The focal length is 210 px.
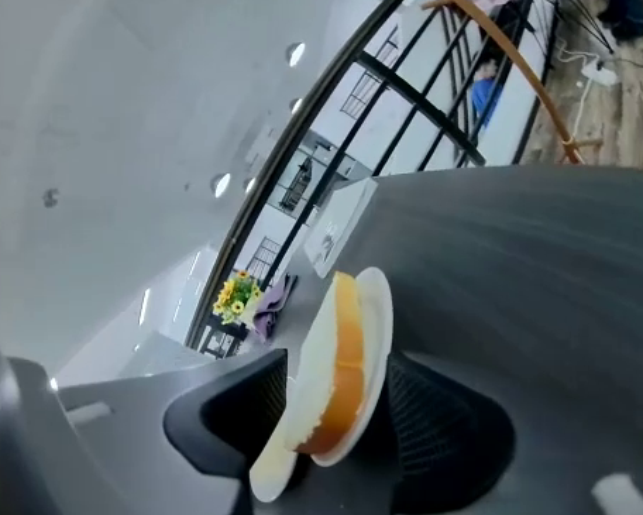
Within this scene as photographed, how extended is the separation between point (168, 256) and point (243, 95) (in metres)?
3.534

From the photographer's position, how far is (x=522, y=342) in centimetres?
6.9

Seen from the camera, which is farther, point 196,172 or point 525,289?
point 196,172

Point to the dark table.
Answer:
(566, 274)

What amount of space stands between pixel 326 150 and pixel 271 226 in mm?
3107

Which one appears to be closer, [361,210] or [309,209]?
[361,210]

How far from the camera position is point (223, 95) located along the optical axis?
328.3cm

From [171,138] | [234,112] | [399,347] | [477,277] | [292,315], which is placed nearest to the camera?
[477,277]

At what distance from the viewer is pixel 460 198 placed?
14.6 centimetres

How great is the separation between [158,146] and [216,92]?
1431mm

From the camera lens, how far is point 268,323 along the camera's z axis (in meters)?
0.514

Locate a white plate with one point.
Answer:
(371, 316)

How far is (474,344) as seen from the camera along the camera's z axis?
0.091m

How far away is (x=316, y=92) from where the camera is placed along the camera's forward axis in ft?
2.293

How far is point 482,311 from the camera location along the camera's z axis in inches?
3.73

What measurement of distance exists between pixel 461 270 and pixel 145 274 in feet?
12.078

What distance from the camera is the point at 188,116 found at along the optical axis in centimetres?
292.8

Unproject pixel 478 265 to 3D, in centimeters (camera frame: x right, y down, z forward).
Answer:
(9.3, 0.6, 10.9)

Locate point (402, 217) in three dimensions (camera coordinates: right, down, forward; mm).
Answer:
(86, -42, 215)
